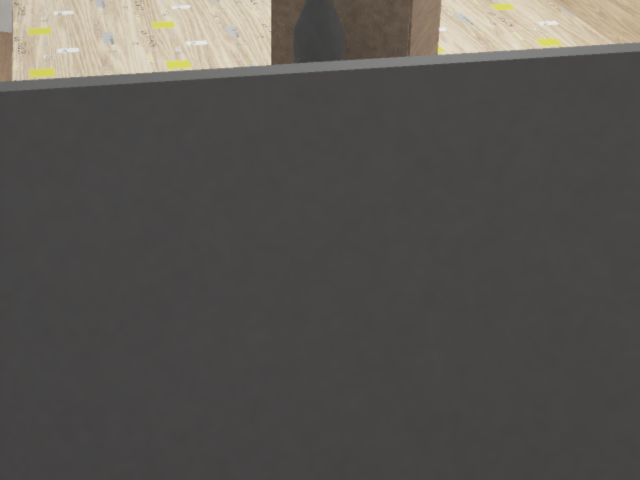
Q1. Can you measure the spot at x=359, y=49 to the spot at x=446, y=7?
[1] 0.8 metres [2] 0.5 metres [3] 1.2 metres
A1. [1]

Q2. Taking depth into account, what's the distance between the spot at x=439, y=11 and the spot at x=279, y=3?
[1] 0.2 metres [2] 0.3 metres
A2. [2]

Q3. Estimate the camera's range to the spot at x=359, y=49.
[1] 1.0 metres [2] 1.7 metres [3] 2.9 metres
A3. [2]

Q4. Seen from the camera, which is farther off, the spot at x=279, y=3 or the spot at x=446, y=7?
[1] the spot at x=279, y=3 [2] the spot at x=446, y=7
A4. [2]

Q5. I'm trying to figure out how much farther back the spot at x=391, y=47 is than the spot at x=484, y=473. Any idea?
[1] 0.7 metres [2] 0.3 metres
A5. [1]

